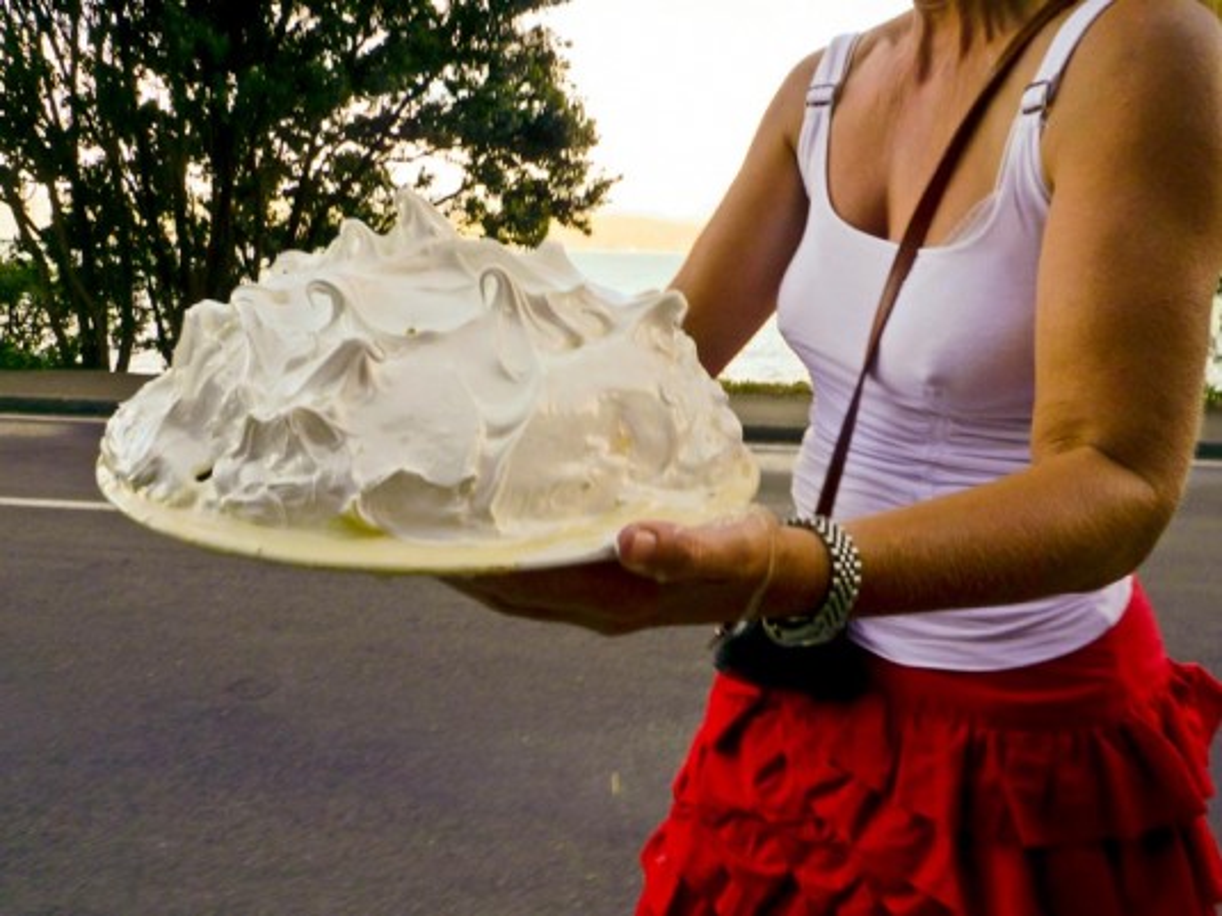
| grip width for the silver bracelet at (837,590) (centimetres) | 5.8 |
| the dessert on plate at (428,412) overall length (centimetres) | 33.1 |
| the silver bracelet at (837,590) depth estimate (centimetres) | 103.2 |
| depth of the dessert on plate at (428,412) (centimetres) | 116.4 |
